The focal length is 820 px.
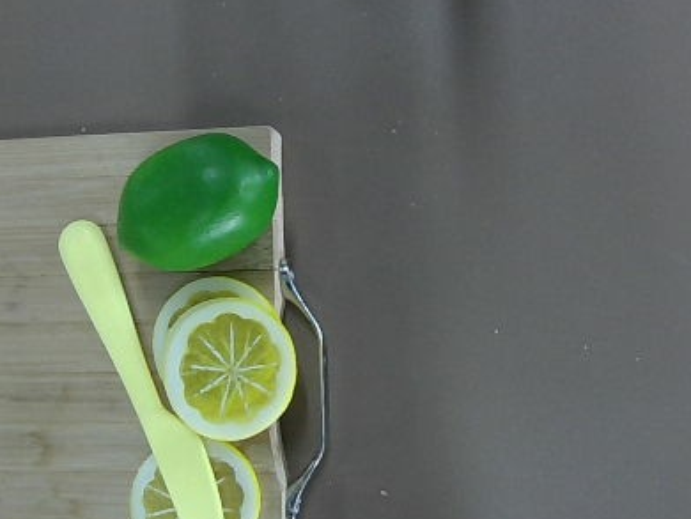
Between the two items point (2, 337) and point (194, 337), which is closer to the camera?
point (194, 337)

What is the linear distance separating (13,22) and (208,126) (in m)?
0.113

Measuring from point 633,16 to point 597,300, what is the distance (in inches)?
4.99

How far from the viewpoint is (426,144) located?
37.1cm

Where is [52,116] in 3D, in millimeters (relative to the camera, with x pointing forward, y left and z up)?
(399, 142, 70)

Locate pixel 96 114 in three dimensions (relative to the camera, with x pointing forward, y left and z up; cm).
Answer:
(39.6, 11.9, 7.0)

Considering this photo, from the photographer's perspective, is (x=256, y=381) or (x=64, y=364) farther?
(x=64, y=364)

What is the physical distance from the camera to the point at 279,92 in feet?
1.253

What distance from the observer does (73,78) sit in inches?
15.67

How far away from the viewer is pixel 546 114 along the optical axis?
0.363 meters

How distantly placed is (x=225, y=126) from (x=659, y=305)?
21.2 centimetres

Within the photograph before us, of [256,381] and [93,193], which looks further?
[93,193]

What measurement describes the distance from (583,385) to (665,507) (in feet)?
0.203

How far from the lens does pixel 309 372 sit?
37.5 centimetres

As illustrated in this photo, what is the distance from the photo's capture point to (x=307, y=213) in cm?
37.9

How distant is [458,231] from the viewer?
36.8 cm

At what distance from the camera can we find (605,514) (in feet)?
1.166

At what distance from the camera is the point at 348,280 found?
0.375 meters

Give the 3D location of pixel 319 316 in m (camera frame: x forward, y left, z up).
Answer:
(0.377, 0.012, -0.026)

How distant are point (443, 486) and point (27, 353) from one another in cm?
19.9

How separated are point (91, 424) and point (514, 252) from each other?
0.206 m
